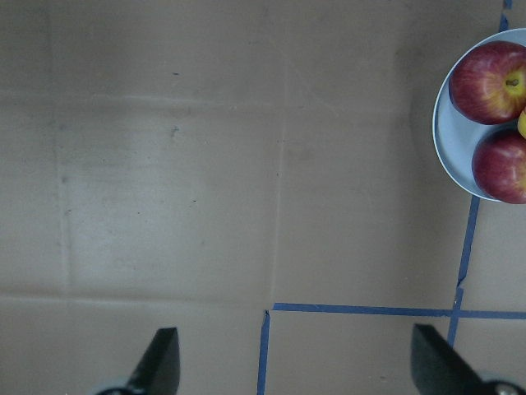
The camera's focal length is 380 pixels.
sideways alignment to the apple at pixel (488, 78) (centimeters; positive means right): 19.4
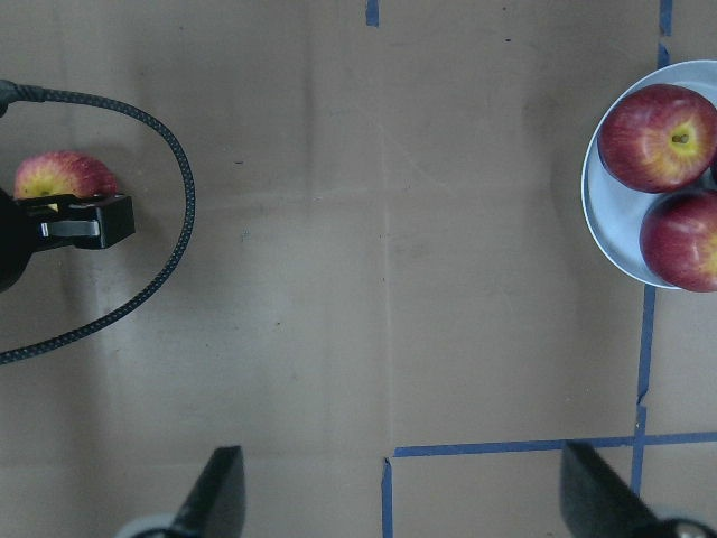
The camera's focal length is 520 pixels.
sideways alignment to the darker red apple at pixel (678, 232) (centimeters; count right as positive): 22.7
